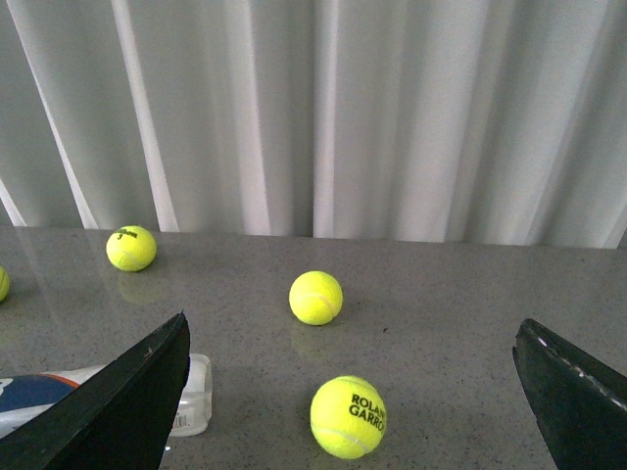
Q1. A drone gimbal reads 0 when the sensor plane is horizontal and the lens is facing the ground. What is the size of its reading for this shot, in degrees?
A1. 62

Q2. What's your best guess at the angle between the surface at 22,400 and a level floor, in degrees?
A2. 18

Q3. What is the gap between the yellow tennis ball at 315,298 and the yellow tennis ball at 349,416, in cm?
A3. 13.5

